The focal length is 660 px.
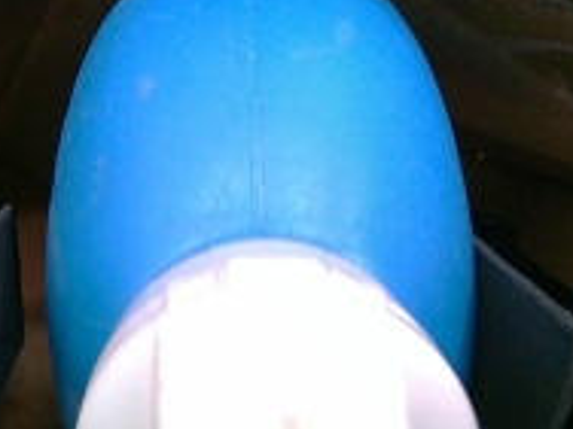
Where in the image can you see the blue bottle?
(260, 129)

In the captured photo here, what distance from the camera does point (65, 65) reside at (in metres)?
0.212

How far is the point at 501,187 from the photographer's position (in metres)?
0.223

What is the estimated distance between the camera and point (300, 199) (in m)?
0.078

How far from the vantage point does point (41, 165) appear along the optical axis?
21.8cm
